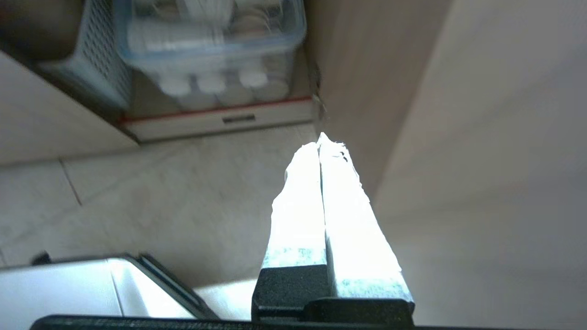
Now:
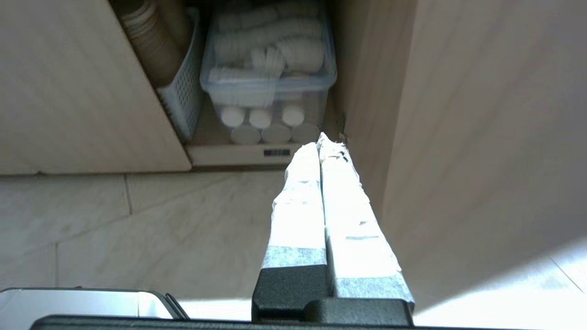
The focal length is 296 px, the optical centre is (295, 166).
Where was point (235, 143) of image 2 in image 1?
[184, 110]
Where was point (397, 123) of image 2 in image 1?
[396, 150]
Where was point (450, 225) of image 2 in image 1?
[460, 308]
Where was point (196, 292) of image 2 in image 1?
hidden
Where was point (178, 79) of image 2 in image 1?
[85, 41]
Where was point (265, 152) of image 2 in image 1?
[224, 120]
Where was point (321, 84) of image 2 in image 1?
[286, 44]
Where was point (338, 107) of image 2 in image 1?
[308, 56]
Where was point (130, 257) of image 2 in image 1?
[94, 254]
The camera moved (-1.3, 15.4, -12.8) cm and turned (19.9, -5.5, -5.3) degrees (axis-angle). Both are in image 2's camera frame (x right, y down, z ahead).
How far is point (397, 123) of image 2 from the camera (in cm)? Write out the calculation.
Same point in image 1: (396, 150)
Lens distortion: small
With the camera's turn undone = (396, 150) rotated by (-19.9, 5.5, 5.3) degrees = (431, 269)
Disparity in y = 269 − 123 = 146 px
Pixels from centre = 269 − 166 = 103 px
Depth = (focal length × move down − pixels from centre × move ahead) ÷ disparity = (296 × 15.4 − 103 × (-12.8)) ÷ 146 = (4558.4 − (-1318.4)) ÷ 146 = 5876.8 ÷ 146 = 40.3 cm
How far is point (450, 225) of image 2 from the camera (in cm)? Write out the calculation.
Same point in image 1: (460, 308)
Lens distortion: small
With the camera's turn undone = (460, 308) rotated by (-19.9, 5.5, 5.3) degrees = (535, 512)
Disparity in y = 512 − 225 = 287 px
Pixels from centre = 512 − 166 = 346 px
Depth = (focal length × move down − pixels from centre × move ahead) ÷ disparity = (296 × 15.4 − 346 × (-12.8)) ÷ 287 = (4558.4 − (-4428.8)) ÷ 287 = 8987.2 ÷ 287 = 31.3 cm
